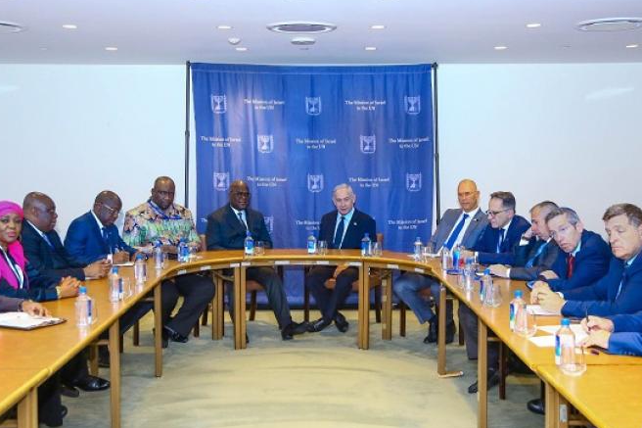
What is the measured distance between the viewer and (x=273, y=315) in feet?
28.4

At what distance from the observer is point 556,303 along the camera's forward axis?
177 inches

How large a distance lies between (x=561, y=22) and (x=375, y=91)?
9.18ft

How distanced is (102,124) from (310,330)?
10.9 ft

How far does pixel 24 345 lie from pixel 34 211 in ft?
7.80

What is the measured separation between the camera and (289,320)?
24.7 feet

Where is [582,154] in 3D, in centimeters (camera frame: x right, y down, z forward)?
(280, -64, 914)

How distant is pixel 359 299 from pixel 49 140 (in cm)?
399

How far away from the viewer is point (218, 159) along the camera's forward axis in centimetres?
893

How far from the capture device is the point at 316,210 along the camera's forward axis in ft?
29.7

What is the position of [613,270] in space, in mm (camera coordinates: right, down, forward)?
(1606, 312, 4698)

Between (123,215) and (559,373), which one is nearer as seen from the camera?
(559,373)

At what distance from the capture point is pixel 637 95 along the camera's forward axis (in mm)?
9068

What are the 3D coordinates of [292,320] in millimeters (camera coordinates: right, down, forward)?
(-263, 971, 7794)

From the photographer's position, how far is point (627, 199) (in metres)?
9.16

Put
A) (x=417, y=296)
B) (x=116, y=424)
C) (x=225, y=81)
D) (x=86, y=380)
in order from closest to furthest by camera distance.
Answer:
(x=116, y=424), (x=86, y=380), (x=417, y=296), (x=225, y=81)

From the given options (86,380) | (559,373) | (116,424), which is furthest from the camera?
(86,380)

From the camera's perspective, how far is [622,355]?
11.6ft

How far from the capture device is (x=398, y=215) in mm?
9044

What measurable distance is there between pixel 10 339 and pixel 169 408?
167cm

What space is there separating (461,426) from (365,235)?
9.91 feet

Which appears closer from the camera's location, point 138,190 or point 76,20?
point 76,20

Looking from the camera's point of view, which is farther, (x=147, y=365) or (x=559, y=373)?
(x=147, y=365)
